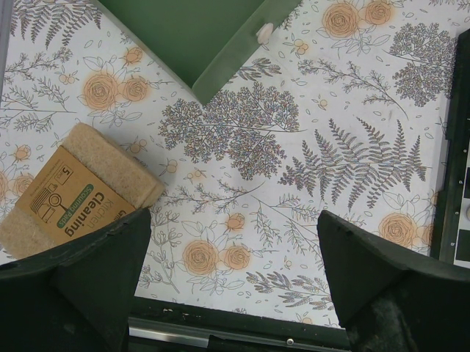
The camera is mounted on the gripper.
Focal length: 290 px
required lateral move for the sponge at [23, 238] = left
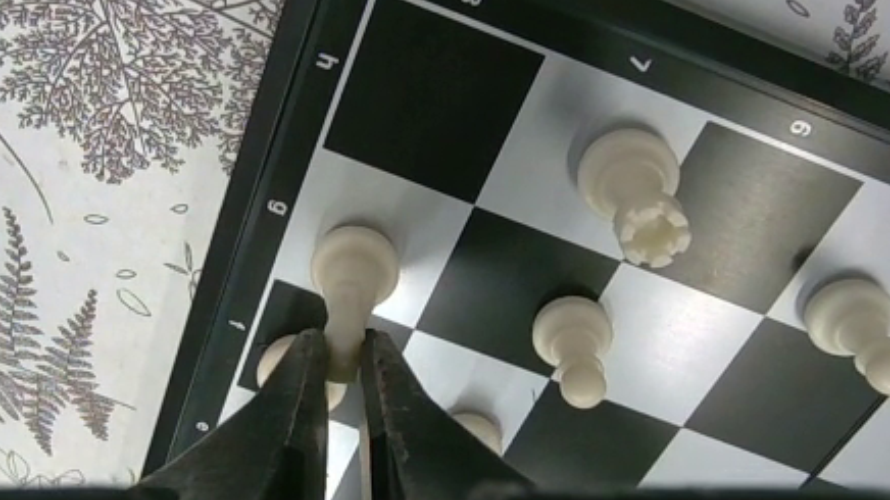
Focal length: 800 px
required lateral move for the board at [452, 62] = right
